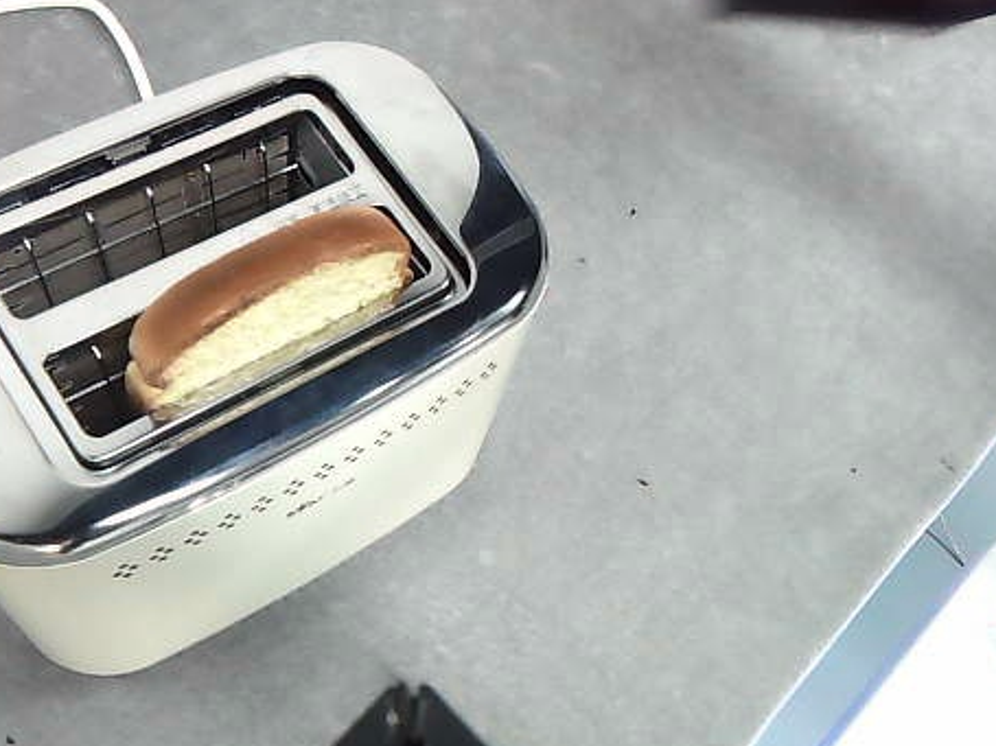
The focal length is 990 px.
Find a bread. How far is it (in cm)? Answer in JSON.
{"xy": [316, 276], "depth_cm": 34.1}
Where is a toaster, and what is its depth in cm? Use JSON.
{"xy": [125, 532], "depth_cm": 32.6}
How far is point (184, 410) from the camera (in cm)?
33.6
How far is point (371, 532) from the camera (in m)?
0.487
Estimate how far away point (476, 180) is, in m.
0.391
